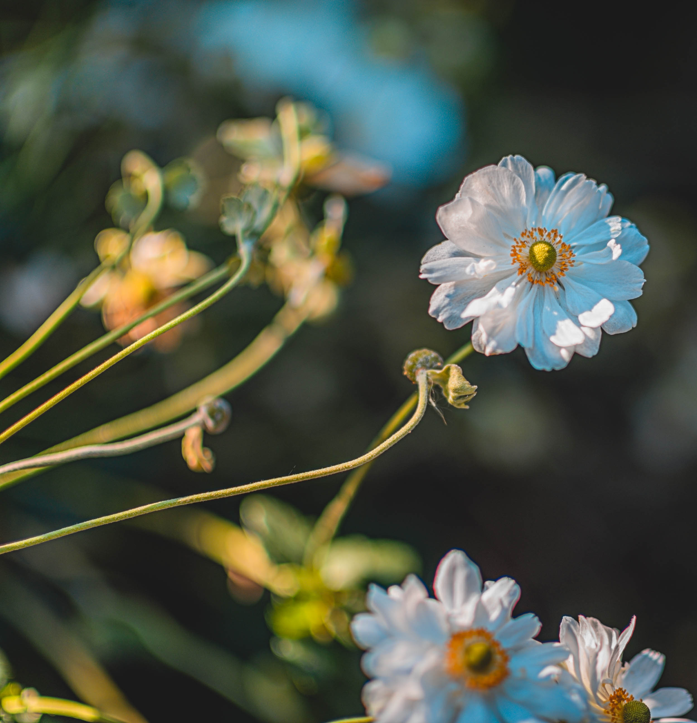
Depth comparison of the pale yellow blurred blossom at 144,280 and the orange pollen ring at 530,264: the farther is the pale yellow blurred blossom.
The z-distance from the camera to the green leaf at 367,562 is 290 mm.
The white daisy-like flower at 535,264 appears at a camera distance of 210 mm.
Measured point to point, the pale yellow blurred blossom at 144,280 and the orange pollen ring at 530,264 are 129 mm apart.
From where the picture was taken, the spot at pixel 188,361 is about 397 mm away.
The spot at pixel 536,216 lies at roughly 214 mm from the camera.
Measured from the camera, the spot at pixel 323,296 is 267 mm away.
